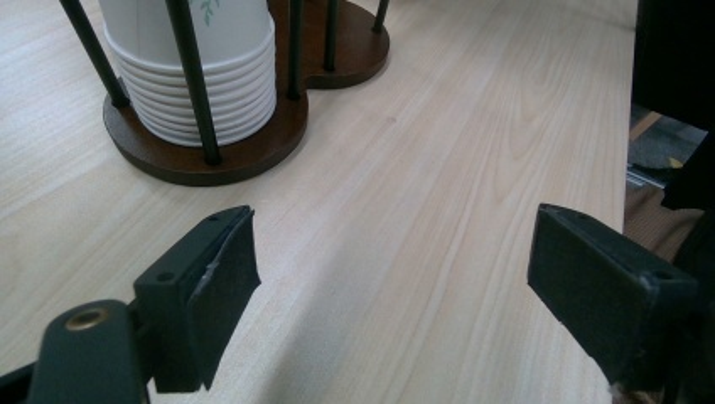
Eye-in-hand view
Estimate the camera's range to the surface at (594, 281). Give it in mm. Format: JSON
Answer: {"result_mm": 70}
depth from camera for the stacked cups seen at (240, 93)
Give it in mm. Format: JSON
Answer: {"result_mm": 169}
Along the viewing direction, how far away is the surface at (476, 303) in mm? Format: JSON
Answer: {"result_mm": 169}
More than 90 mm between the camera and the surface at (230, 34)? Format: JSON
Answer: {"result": true}
